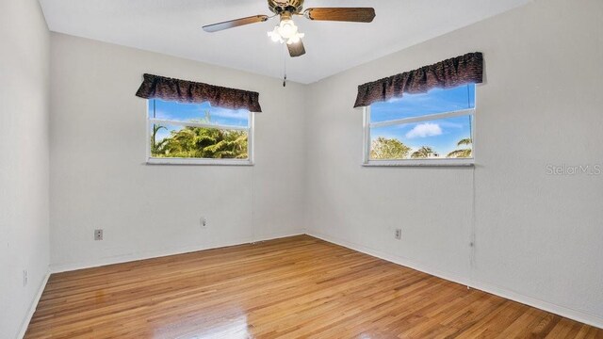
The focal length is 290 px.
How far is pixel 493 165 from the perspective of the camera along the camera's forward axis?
8.52 ft

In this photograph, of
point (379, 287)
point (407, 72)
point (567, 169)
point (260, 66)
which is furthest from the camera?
point (260, 66)

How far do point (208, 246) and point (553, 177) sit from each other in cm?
368

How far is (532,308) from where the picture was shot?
231 centimetres

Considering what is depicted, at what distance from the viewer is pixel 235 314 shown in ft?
7.14

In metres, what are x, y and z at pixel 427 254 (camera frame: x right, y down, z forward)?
(1.33, 0.90, 3.09)

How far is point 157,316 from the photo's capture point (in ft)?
6.97

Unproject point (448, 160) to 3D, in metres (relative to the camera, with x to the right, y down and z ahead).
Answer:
(1.50, -0.09, 2.98)

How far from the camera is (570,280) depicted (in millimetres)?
2174

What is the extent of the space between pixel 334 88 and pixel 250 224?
7.65 feet

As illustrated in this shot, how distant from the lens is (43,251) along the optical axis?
2.67 m

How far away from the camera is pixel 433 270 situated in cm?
303

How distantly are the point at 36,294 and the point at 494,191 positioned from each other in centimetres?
389

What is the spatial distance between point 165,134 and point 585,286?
423cm

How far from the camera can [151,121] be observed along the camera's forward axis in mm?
3510

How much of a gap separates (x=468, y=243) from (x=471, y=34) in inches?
77.0

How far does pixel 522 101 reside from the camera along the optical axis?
7.93ft

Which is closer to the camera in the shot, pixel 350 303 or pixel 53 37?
pixel 350 303

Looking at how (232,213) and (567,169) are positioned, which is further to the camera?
(232,213)

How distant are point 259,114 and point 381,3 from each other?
2.36 metres

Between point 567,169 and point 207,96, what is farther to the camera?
point 207,96

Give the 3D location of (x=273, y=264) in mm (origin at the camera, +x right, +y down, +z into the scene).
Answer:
(-314, 1071, 3312)

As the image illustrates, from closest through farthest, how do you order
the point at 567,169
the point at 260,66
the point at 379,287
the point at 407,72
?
the point at 567,169
the point at 379,287
the point at 407,72
the point at 260,66
